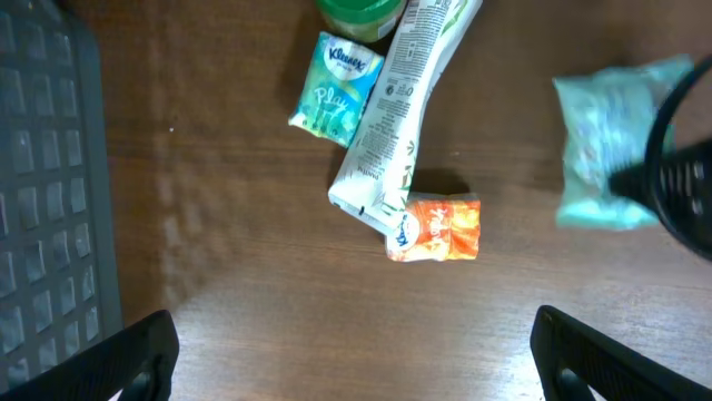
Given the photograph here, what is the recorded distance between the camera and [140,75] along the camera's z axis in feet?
1.016

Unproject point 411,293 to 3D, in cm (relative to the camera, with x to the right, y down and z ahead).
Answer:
(4.9, 8.4, 33.0)

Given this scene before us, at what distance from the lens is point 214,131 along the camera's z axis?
31.5 cm

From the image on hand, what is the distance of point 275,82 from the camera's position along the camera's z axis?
30.3 cm

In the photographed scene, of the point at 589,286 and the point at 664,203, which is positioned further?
the point at 589,286

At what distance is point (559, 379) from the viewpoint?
8.1cm

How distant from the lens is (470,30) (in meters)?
0.285

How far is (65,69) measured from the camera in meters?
0.261

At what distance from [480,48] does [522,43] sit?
0.108 feet

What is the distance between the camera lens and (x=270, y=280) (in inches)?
13.27

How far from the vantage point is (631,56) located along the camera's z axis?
0.280 m

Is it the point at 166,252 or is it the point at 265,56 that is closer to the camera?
the point at 265,56

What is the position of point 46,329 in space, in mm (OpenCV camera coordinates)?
(-217, 89, 250)

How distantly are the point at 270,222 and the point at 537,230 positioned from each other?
0.235 m

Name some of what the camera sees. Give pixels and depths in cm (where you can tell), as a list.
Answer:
- mint-green packet [607,145]: 25.3 cm
- green cap [358,13]
- blue-green Kleenex pack [337,86]: 26.8 cm
- orange packet [437,230]: 29.1 cm
- white tube [396,123]: 25.8 cm

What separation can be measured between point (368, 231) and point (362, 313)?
0.080 m

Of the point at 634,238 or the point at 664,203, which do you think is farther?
the point at 634,238

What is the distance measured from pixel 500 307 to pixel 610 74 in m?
0.209
